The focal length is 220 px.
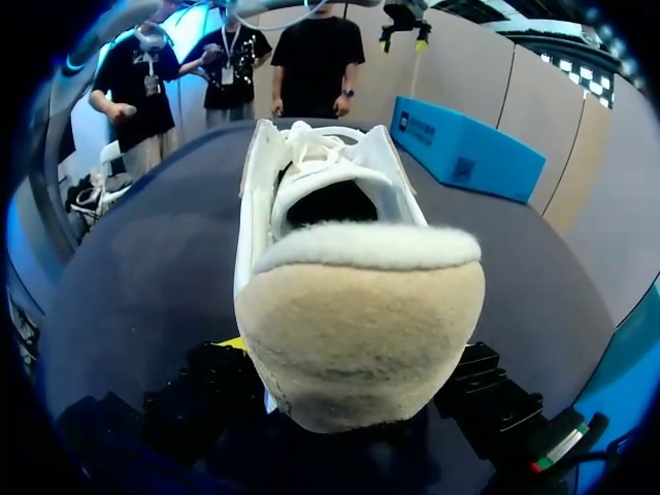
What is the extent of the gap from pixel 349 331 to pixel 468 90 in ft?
6.681

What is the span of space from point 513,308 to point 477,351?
0.515 ft

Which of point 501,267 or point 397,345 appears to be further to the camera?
point 501,267

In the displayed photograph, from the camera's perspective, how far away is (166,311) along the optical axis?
0.127 meters

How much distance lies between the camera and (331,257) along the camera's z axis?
0.044 metres

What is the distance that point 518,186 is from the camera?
371 millimetres

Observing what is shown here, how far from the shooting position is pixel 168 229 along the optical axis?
0.194 meters

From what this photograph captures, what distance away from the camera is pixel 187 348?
0.112 m

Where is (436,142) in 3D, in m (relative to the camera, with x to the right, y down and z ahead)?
(0.183, -0.220, 0.363)

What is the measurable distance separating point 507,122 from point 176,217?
218.9 cm

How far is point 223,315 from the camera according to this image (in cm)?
13.7

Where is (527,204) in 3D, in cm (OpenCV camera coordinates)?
(48.5, -12.9, 41.3)

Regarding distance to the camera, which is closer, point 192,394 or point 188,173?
point 192,394

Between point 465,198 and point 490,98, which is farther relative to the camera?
point 490,98

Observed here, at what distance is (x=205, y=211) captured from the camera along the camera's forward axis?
225mm

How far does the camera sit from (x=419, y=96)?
4.445 ft

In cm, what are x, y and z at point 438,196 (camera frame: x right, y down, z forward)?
(15.3, -9.3, 32.2)

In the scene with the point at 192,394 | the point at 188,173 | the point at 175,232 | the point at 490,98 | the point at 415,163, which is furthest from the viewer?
the point at 490,98

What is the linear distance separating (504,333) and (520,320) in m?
0.035

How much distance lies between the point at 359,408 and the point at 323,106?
4.387 feet

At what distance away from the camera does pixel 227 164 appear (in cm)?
33.5

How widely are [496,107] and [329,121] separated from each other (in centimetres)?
160.9

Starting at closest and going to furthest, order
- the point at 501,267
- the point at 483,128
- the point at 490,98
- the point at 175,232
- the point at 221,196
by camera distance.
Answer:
the point at 175,232
the point at 501,267
the point at 221,196
the point at 483,128
the point at 490,98
